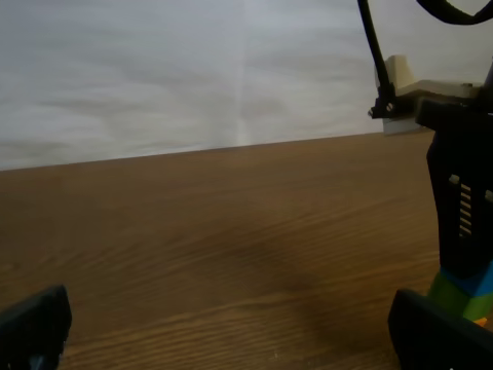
How far away along the pointing direction is the blue cube near 490,274 from the gripper fingertips?
Answer:
8.6 cm.
Looking at the image, is the blue cube near 490,274 situated on the gripper's left or right?
Answer:
Right.
